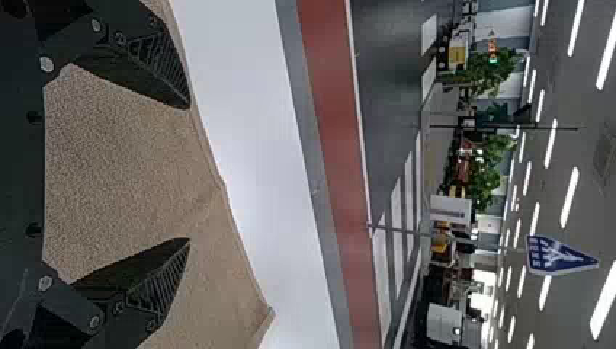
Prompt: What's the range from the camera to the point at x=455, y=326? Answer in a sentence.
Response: Looking through the camera, the point at x=455, y=326 is about 23.4 feet away.

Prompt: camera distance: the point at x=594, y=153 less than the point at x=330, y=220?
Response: no

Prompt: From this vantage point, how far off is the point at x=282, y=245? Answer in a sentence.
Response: The camera's distance to the point at x=282, y=245 comes out to 1.6 feet.

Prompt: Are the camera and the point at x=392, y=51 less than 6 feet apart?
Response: no

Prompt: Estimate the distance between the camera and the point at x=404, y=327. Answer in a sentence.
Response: From the lens, the point at x=404, y=327 is about 20.4 feet away.

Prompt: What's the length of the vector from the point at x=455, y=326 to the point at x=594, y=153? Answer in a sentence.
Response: A string stretched from the point at x=455, y=326 to the point at x=594, y=153 would measure 15.0 feet.

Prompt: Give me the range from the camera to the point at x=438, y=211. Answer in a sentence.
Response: The point at x=438, y=211 sits 24.3 feet from the camera.

